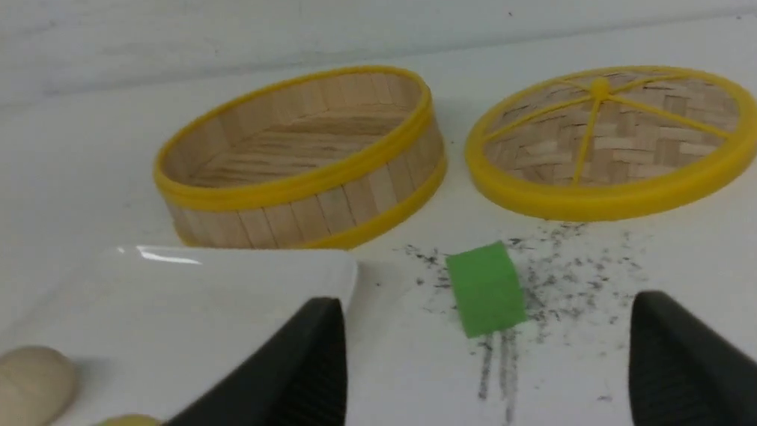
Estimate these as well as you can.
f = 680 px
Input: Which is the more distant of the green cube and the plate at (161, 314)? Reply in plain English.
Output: The plate, by depth.
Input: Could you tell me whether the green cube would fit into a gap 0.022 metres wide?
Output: no
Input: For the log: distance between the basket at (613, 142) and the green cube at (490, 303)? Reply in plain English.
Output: About 0.169 metres.
